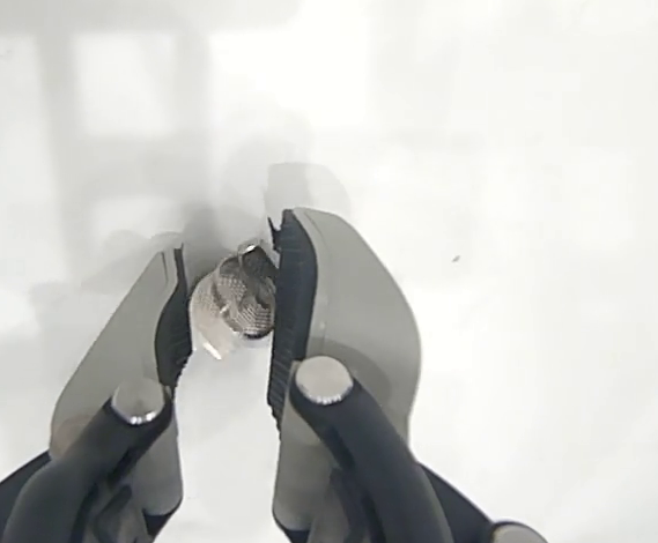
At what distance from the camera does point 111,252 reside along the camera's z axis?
12.6 centimetres

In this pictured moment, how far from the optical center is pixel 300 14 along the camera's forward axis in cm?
11.0

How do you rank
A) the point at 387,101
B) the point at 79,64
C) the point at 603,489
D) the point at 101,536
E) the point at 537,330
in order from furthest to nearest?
the point at 603,489
the point at 537,330
the point at 387,101
the point at 79,64
the point at 101,536

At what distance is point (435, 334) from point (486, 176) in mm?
47

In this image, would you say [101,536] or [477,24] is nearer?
[101,536]

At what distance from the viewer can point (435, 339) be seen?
0.532 feet

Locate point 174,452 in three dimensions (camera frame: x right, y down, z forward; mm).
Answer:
(-25, 29, 85)

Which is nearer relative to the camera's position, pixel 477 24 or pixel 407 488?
pixel 407 488

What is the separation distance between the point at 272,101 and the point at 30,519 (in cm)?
8.9

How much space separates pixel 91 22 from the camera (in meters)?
0.10

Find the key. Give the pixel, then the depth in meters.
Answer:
(231, 312), 0.117 meters

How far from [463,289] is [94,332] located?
0.10 meters

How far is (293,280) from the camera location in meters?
0.10

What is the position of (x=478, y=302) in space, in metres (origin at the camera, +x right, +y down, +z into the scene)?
(0.039, 0.009, 0.159)

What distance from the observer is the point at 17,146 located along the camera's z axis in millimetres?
108

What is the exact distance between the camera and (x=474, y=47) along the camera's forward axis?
0.12m

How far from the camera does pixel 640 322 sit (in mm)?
178
